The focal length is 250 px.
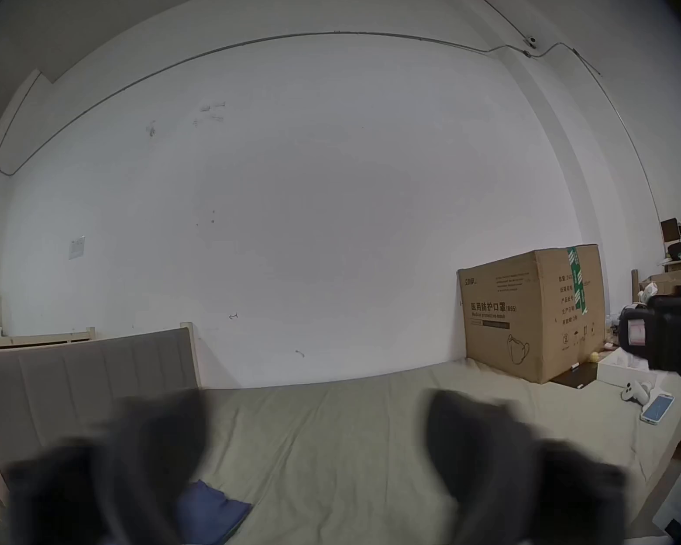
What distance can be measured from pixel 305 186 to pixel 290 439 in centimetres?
121.8

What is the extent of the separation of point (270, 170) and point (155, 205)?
785 millimetres

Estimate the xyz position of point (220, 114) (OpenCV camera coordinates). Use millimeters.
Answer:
(-803, -1113, 1364)

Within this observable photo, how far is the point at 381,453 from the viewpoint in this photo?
20.43 inches

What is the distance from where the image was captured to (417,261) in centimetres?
132.8

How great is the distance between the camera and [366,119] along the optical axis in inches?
55.72

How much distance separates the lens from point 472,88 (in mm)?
1515

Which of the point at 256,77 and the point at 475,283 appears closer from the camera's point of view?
the point at 475,283

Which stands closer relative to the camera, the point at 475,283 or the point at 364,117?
the point at 475,283

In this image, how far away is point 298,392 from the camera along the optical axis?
3.479ft

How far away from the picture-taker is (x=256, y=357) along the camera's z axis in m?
1.202

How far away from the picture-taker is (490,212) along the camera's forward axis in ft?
4.579

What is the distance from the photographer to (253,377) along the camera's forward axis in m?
1.185

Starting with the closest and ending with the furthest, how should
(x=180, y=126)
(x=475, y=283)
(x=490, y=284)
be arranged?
(x=490, y=284) < (x=475, y=283) < (x=180, y=126)

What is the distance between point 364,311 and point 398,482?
0.915m

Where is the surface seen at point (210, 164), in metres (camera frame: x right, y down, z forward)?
(-0.795, -0.687, 1.313)

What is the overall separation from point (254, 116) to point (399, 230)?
1.199 metres

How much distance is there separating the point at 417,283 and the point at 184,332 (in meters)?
1.265

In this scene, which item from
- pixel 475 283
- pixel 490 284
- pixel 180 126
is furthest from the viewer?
pixel 180 126

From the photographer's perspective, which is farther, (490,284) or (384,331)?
(384,331)

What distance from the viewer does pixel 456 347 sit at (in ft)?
4.222

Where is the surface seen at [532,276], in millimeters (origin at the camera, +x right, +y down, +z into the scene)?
(720, 10, 753)

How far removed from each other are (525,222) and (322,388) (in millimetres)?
1680
